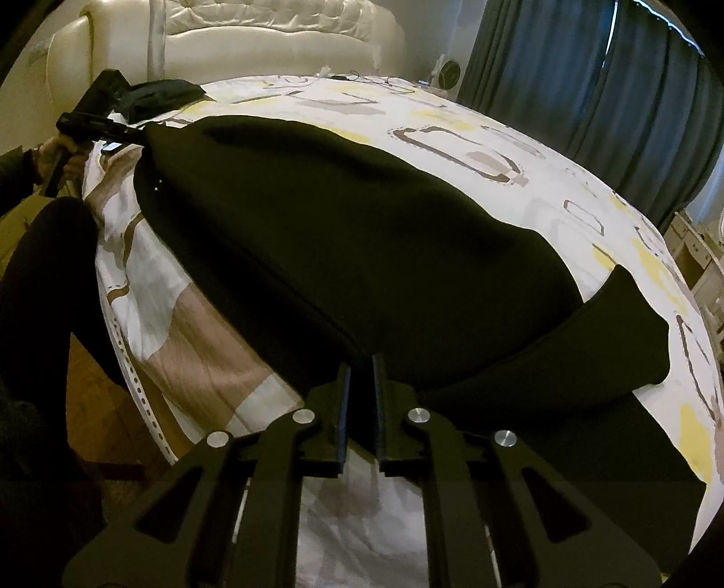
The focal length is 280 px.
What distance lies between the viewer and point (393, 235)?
194 millimetres

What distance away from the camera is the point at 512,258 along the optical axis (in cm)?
18.7

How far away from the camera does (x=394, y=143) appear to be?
425mm

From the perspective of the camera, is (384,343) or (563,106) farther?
(563,106)

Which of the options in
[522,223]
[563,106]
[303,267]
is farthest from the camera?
[563,106]

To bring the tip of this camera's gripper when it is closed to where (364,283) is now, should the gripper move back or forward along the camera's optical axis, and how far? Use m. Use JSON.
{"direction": "forward", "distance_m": 0.034}

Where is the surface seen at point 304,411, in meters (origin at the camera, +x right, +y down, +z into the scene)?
(-0.018, 0.036, 0.078)

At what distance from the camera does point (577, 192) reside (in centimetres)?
58.0

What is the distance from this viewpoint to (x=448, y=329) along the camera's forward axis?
156mm

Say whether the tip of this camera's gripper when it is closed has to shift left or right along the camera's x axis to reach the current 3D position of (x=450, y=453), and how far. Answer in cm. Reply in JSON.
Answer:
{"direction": "right", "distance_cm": 2.1}

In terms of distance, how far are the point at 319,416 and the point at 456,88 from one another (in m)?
3.285

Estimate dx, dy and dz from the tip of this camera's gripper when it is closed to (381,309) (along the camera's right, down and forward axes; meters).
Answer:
(0.009, -0.027, 0.026)

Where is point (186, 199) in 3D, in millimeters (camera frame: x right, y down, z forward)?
(-136, -71, 175)

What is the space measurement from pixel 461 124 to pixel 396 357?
0.876m

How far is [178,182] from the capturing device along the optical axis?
0.184 meters

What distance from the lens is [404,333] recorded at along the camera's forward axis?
0.491 ft

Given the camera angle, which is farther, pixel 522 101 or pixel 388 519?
pixel 522 101

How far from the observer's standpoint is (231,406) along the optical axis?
0.122 metres

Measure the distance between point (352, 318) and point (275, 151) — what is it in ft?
0.666

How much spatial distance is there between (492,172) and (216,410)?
0.530 meters

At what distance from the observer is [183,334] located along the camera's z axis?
0.146m

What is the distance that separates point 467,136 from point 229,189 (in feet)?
2.138

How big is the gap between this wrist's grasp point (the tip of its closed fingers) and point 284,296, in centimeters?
5.4

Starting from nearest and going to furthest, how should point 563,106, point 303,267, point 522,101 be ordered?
point 303,267
point 563,106
point 522,101

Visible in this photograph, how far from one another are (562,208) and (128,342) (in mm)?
666

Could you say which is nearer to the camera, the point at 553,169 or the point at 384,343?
the point at 384,343

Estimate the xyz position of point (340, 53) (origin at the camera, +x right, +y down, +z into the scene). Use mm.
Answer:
(-115, -1259, 1064)
